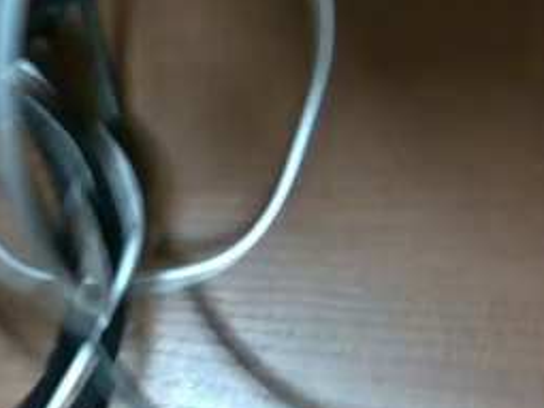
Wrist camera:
3.1 inches — is the point at [397, 223] closer than that to the camera?
Options: No | Yes
-> No
How far into the scene is the point at [22, 120], counting from the camera?
Options: 14.0 inches | 7.2 inches
-> 7.2 inches
Camera-to-point at [316, 229] range?
Options: 15.2 inches | 3.5 inches | 7.3 inches
-> 7.3 inches
If I drew a straight line from the point at [109, 48] to the point at [176, 101], how long would it be?
Options: 0.3 inches | 0.5 inches | 0.9 inches
-> 0.9 inches
